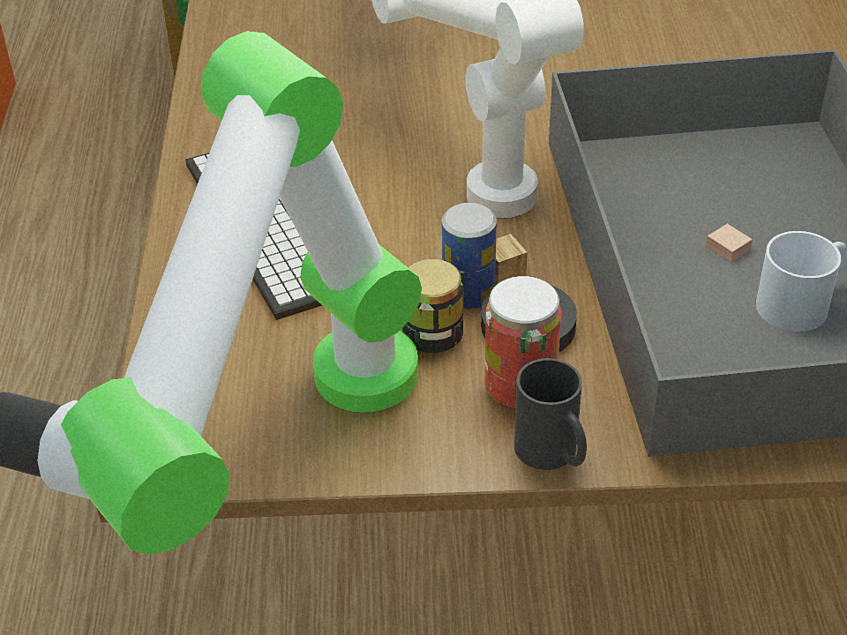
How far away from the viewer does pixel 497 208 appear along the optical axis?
6.032 feet

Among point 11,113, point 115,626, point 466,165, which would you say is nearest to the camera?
point 466,165

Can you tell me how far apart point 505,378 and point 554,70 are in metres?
0.723

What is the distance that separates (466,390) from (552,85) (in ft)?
1.673

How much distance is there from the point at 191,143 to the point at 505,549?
819 mm

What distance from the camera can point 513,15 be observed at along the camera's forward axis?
157.4cm

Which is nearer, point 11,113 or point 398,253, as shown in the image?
point 398,253

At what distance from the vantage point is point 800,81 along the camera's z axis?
6.399 ft

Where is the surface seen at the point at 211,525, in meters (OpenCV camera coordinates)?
(-0.350, 0.343, 2.286)

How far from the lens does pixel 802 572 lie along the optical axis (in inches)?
86.45

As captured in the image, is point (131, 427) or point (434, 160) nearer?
point (131, 427)

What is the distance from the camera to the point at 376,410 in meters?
1.590

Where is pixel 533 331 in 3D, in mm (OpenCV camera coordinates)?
(120, 15, 1512)

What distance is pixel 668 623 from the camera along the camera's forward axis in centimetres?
212.9

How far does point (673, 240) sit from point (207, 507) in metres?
0.935

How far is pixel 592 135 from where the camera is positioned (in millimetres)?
1971

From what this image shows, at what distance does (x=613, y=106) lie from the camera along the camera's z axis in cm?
194.1
